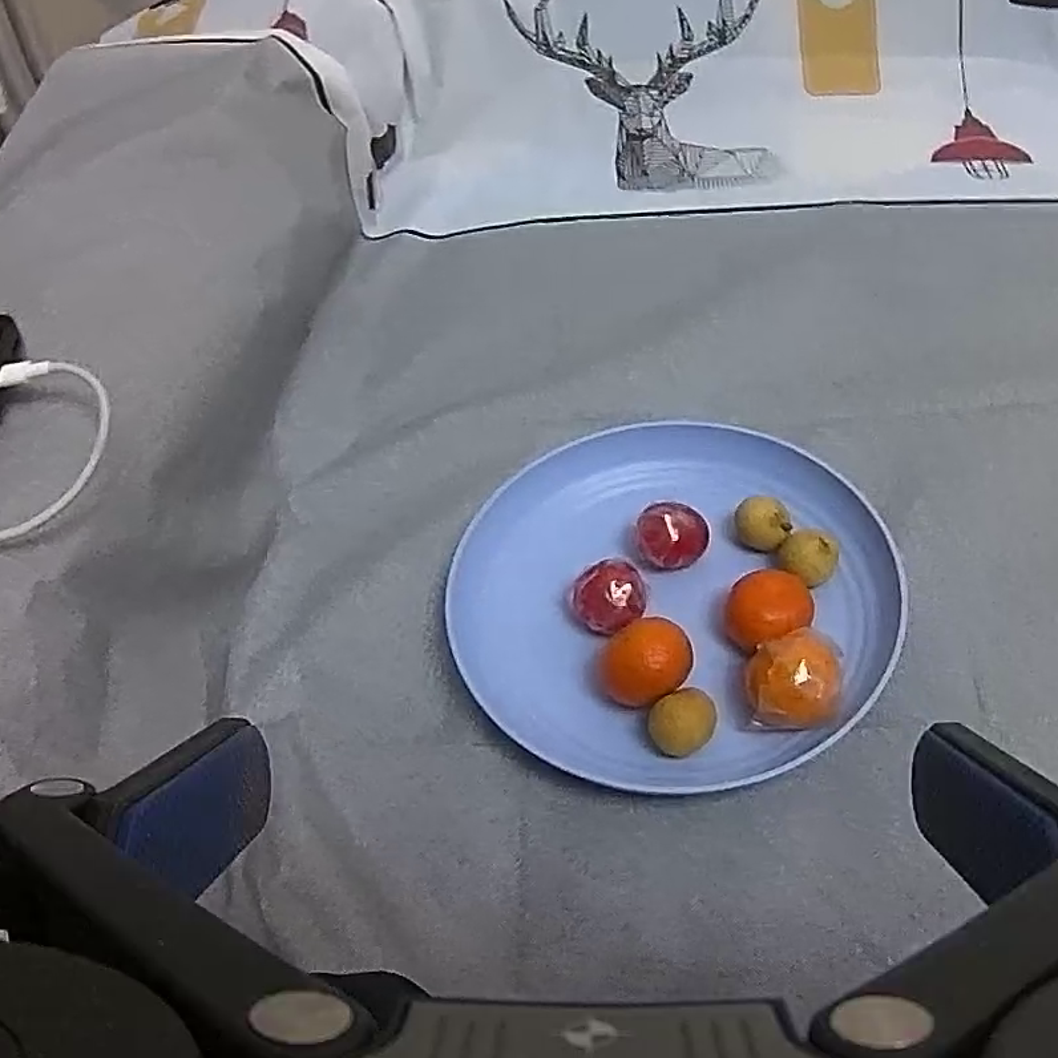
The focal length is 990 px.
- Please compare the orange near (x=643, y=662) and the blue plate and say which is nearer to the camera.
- The orange
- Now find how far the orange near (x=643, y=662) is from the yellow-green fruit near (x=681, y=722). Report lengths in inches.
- Approximately 1.1 inches
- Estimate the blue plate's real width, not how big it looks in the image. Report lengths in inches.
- Approximately 7.8 inches
